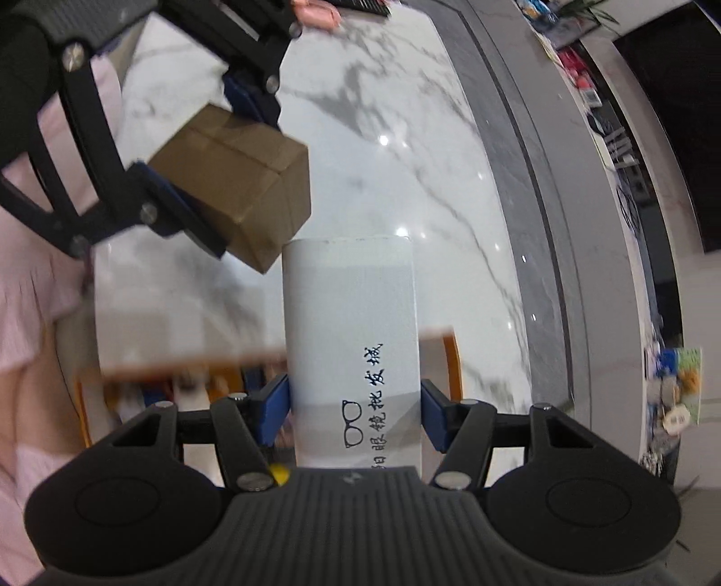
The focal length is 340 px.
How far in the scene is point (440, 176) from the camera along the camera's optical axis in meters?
0.46

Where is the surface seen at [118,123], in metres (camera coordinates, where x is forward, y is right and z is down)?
(0.262, -0.261, -0.197)

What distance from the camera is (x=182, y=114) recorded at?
0.30m

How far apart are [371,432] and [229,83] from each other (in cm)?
13.6

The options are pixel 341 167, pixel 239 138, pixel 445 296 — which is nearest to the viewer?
pixel 239 138

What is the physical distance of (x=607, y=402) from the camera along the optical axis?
48.80 inches

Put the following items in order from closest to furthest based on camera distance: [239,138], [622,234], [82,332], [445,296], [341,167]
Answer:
[239,138], [82,332], [341,167], [445,296], [622,234]

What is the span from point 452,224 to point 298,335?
37.9cm

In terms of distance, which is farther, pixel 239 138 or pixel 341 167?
pixel 341 167

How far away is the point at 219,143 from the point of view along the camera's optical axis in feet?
0.39

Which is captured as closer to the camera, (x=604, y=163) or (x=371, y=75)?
(x=371, y=75)

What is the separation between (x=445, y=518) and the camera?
0.04 m

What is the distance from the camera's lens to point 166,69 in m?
0.29

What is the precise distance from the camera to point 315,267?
12.5 centimetres

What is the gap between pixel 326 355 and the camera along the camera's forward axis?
123mm

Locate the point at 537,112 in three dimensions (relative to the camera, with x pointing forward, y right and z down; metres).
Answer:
(1.421, 0.974, -1.029)

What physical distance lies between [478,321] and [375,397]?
0.36 m

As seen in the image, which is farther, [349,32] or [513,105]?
[513,105]

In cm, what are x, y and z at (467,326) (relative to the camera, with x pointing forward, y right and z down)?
(43.3, 14.6, 3.1)

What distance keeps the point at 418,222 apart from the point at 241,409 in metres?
0.37

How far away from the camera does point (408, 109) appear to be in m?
0.45

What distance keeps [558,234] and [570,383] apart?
0.69m

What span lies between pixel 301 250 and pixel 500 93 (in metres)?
1.82
